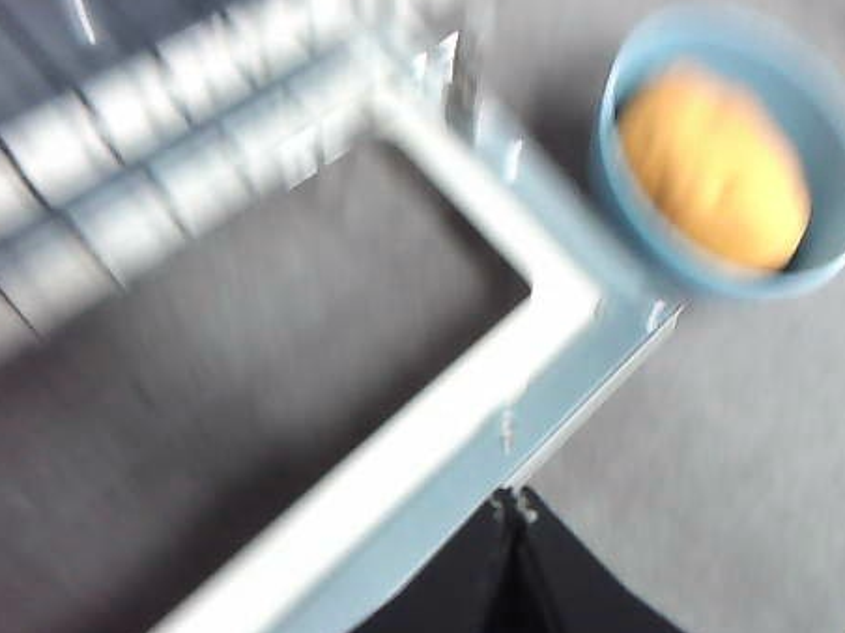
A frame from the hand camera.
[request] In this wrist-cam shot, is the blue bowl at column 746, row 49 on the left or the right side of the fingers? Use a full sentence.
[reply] In this image, the blue bowl at column 746, row 49 sits on the gripper's right.
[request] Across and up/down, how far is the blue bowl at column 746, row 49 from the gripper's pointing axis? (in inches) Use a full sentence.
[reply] The in-plane displacement from the gripper axis to the blue bowl at column 746, row 49 amounts to 4.0in right and 2.4in up.
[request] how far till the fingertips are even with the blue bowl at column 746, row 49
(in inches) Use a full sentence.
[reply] Projected onto the approach axis, the distance from the fingertips to the blue bowl at column 746, row 49 comes to 11.3in.
